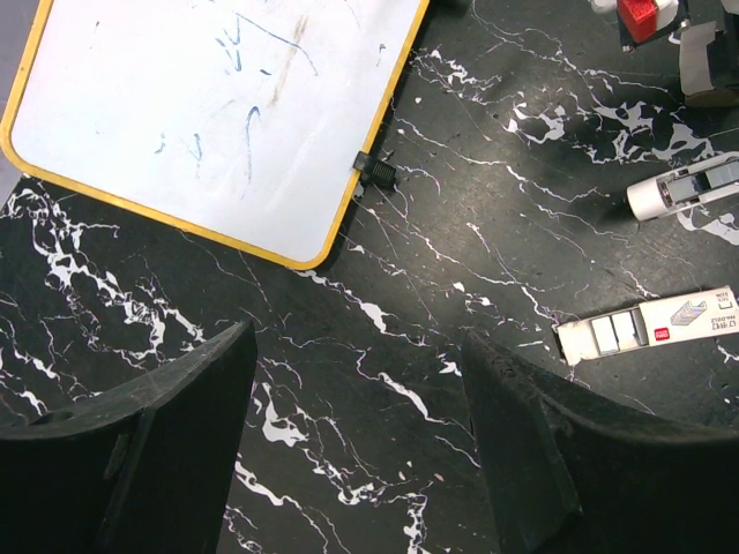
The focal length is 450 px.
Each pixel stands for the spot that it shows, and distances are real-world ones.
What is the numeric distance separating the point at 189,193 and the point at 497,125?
22.5 centimetres

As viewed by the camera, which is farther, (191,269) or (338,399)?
(191,269)

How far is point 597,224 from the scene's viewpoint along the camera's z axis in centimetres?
32.1

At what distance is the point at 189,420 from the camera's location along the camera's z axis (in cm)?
9.4

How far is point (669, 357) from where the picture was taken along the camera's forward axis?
0.311 metres

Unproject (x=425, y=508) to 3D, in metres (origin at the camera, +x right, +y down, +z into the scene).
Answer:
(0.050, 0.177, 0.349)

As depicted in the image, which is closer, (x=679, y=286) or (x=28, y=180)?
(x=679, y=286)

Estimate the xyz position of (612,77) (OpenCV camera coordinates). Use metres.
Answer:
(0.178, -0.143, 0.317)

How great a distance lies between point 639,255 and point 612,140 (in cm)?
8.4

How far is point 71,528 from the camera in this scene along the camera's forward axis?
0.060m

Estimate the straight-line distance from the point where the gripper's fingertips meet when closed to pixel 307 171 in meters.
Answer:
0.196

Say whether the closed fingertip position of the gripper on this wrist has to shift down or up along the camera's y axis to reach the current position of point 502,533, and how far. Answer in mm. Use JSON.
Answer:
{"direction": "down", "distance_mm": 40}

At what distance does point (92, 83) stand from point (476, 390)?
0.921 feet

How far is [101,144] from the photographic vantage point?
0.901 feet

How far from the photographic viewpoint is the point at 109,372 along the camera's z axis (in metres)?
0.411

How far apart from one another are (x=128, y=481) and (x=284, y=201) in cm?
26.2

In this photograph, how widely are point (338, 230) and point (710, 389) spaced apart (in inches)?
11.29

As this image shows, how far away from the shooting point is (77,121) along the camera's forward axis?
26.9cm

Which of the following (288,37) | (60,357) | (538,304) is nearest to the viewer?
(288,37)

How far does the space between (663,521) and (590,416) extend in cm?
2.4

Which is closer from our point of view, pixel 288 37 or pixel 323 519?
pixel 288 37

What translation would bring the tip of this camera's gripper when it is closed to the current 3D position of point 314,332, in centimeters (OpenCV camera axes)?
(-3.6, 2.4, 21.8)

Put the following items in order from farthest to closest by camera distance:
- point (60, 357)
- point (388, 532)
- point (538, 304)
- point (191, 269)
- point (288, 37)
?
point (60, 357) → point (191, 269) → point (388, 532) → point (538, 304) → point (288, 37)

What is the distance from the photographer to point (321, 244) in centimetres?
33.1

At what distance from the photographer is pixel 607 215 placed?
1.046 feet

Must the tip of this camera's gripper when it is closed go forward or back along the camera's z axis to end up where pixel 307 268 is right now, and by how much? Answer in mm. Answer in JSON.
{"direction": "forward", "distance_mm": 184}

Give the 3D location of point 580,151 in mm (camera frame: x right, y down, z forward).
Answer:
(157, -92, 323)
